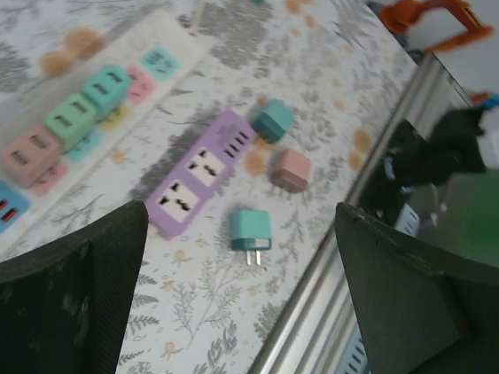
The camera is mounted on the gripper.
What forward advance puts the fingertips level with the teal plug cube seen at (274, 121)? Answer in a sentence. -> Measured along the approach axis, the fingertips are short of the teal plug cube seen at (274, 121) by 243 mm.
How far are the pincers' tips from the white power strip seen at (158, 35)? Answer in a sentence. -> The white power strip seen at (158, 35) is located 306 mm from the end effector's fingertips.
How much left-right adjustment before the fingers are lined up with the teal plug cube seen at (274, 121)? Answer in a sentence. -> Centering the tool tip on the teal plug cube seen at (274, 121) calls for a sideways translation of 43 mm right.
